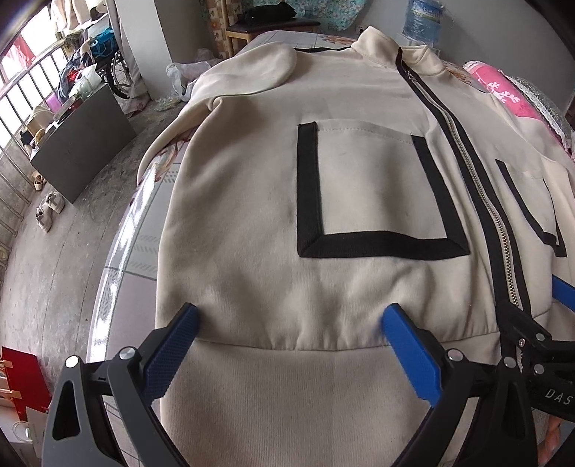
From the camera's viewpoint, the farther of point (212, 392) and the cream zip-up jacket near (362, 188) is the cream zip-up jacket near (362, 188).
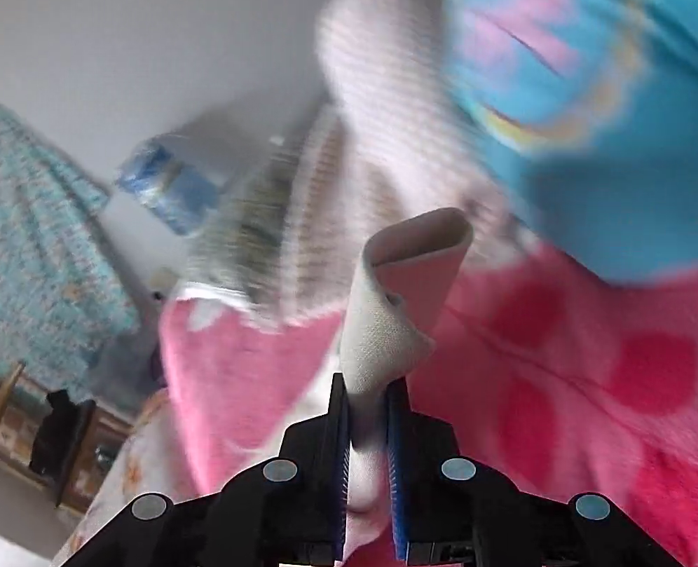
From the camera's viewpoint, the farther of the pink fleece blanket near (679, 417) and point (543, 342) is point (543, 342).
